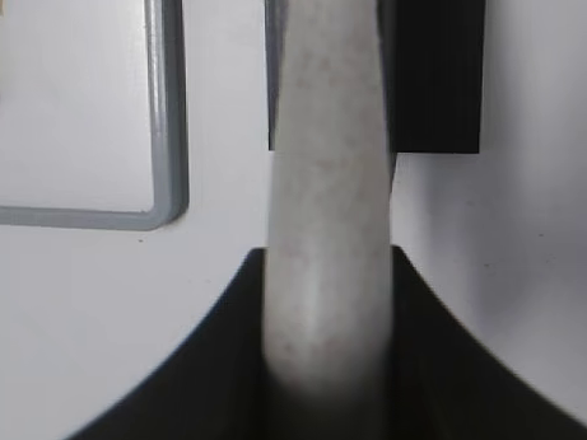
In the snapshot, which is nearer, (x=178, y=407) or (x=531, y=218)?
(x=178, y=407)

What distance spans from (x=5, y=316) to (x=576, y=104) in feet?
0.80

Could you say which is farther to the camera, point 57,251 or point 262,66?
point 57,251

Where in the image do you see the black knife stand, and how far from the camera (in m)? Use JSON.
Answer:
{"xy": [438, 29], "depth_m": 0.211}

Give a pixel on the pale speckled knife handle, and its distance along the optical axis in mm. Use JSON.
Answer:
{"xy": [325, 116], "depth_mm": 83}

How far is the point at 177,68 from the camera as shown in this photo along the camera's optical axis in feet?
0.77

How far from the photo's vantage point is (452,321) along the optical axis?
0.09m

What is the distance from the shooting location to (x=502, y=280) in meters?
0.24

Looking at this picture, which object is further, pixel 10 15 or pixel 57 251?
pixel 57 251

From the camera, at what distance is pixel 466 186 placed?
0.23 meters

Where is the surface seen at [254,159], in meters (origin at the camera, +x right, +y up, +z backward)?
(-0.015, 0.023, -0.241)

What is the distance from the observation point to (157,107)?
0.24m

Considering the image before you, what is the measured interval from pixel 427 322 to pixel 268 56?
0.521ft

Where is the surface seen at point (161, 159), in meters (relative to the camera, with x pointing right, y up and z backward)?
(-0.051, 0.023, -0.242)

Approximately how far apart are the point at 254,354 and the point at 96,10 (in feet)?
0.61

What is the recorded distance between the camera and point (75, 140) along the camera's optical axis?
0.25 metres

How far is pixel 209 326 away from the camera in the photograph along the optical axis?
9.2cm

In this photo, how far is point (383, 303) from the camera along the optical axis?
0.09m

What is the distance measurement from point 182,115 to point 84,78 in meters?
0.04
